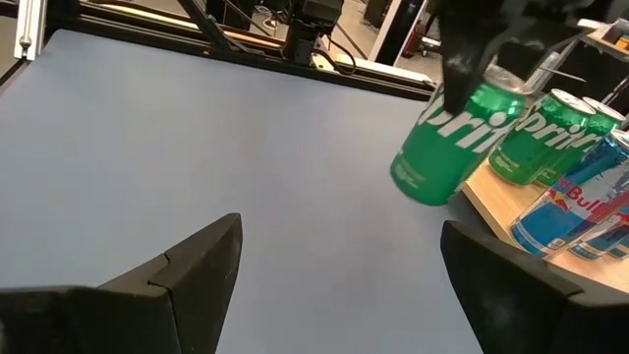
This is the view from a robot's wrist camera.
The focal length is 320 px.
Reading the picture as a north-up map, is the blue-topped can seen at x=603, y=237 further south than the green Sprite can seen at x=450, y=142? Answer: yes
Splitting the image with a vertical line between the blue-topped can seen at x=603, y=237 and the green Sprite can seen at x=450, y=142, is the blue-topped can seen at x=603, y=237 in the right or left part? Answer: right
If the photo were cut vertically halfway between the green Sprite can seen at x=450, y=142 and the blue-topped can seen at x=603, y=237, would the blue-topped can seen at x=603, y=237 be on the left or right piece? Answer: right
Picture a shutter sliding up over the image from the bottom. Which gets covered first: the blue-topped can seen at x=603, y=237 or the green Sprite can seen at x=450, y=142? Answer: the blue-topped can
